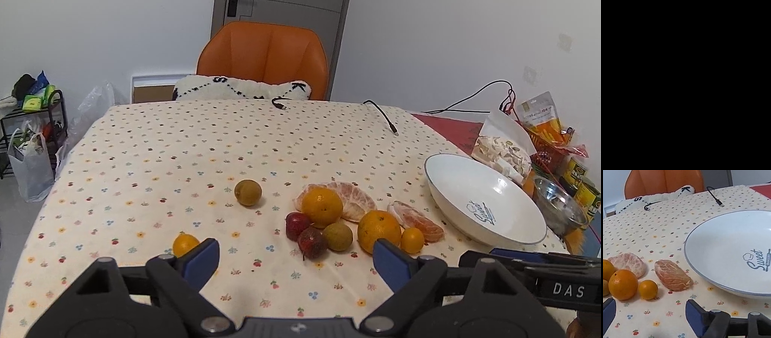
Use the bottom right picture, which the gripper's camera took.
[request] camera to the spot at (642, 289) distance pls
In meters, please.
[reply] ~0.227 meters
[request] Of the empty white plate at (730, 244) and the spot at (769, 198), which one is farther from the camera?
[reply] the spot at (769, 198)
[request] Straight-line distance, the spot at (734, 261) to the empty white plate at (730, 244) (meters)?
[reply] ~0.043 meters
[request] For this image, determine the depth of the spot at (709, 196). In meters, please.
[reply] ~0.578 meters
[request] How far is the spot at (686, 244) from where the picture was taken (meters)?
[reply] ~0.257 meters
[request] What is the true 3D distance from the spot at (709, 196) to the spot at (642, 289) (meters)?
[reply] ~0.442 meters
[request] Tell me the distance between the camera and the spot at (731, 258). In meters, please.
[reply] ~0.269 meters
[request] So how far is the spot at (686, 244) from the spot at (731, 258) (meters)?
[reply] ~0.071 meters
